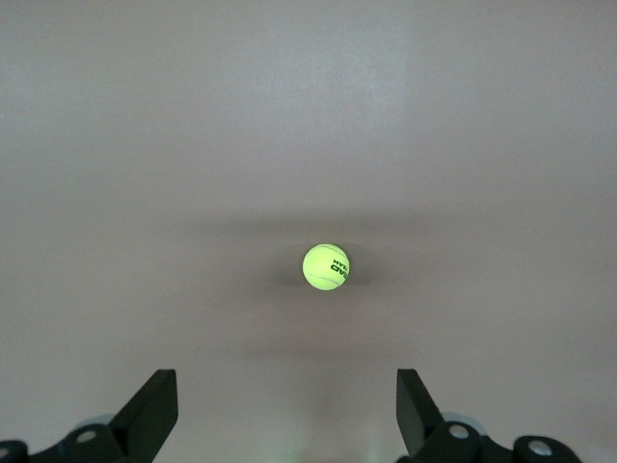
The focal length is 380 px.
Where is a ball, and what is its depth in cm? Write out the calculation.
Location: (326, 266)
Endpoints: (302, 267), (350, 267)
Span in the image = 350 - 302 = 48 px
Real span ~ 6.3 cm
Depth = focal length * real span / span in the image = 380 * 6.3 / 48 = 49.9 cm
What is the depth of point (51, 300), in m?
0.57
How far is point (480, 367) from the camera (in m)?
0.57
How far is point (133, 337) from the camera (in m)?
0.58
